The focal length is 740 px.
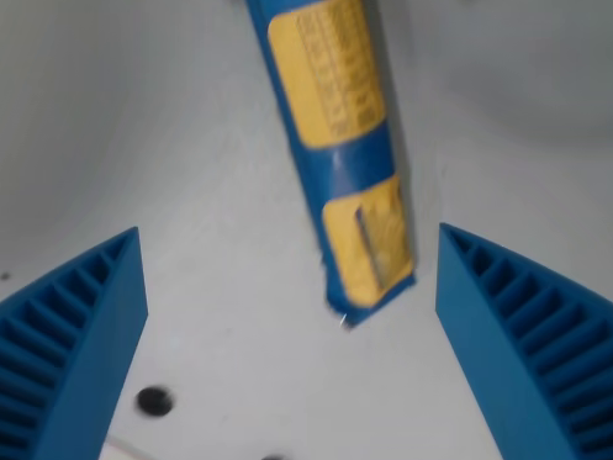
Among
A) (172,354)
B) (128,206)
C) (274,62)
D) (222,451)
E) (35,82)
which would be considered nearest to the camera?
(274,62)

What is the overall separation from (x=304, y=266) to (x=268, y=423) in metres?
0.086

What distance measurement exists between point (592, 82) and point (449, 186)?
6.8 cm

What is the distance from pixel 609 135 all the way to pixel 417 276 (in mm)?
98

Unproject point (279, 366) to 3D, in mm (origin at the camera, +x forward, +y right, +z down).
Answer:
(347, -13, 64)

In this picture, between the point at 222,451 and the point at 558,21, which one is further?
the point at 222,451

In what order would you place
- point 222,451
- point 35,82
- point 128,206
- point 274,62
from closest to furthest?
point 274,62
point 35,82
point 128,206
point 222,451

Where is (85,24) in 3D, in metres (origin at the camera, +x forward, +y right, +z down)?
(0.282, -0.083, -0.078)

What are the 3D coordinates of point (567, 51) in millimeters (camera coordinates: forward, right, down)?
(292, 101, -69)

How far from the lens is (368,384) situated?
0.353 meters

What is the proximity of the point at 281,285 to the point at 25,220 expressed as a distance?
0.368 ft

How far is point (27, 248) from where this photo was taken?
12.53 inches

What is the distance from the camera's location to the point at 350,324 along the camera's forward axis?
30.7 cm

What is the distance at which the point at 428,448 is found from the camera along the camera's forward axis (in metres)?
0.369

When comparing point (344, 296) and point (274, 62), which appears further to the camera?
point (344, 296)

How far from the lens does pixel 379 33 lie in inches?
11.31

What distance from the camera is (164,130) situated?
299 millimetres

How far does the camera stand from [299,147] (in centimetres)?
28.2

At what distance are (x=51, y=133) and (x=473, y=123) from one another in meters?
0.169

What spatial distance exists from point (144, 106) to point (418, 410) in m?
0.191

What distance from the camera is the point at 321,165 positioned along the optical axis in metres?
0.280

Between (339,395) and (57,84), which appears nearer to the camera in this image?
(57,84)

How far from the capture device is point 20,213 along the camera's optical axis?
0.312m
